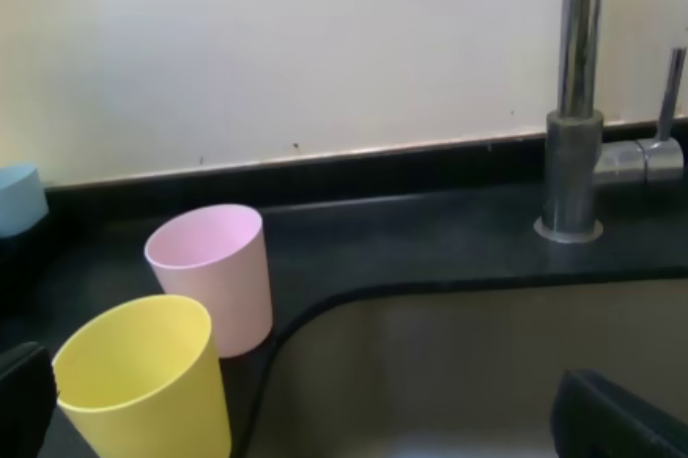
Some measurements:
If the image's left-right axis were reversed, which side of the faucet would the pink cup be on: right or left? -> right
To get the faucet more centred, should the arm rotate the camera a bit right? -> yes
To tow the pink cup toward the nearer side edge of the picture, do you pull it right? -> no
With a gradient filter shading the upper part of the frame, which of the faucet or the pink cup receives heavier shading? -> the faucet
